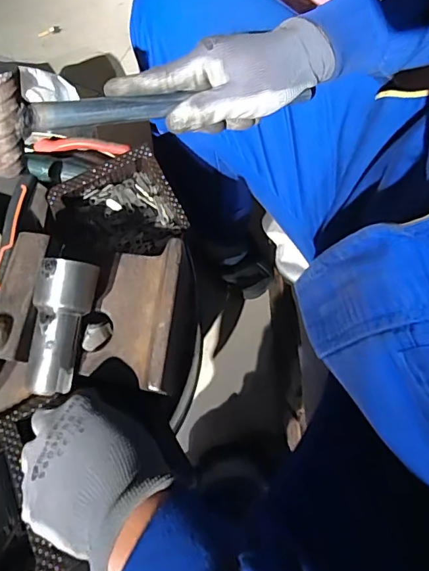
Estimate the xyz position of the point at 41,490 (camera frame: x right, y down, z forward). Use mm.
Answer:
(-113, 120, 321)

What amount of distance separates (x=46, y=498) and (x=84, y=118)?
0.246m

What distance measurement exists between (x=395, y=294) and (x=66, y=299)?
0.723 feet

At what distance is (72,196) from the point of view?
0.449 meters

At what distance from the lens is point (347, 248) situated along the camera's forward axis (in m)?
0.291

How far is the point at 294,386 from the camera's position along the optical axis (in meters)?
0.779

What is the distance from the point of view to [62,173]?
44.1 cm

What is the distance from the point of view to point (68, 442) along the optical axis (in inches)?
12.73

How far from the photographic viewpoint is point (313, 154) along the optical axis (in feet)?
1.427

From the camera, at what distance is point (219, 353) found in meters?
0.784

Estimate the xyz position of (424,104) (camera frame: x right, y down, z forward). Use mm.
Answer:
(164, -149, 357)

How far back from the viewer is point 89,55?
898 mm

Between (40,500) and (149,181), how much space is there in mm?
286

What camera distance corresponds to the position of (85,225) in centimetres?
45.7

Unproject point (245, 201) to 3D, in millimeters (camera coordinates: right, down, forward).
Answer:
(39, -126, 624)
